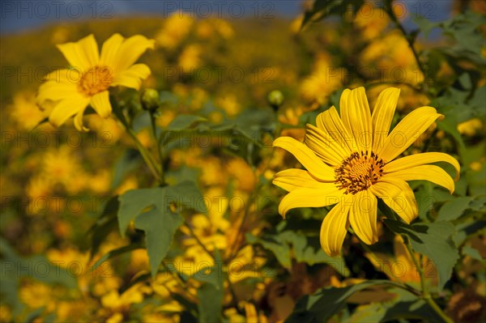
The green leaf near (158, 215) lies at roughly 47 cm from the camera.
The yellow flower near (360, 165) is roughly 11 cm across.
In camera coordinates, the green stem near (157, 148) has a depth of 51 cm.
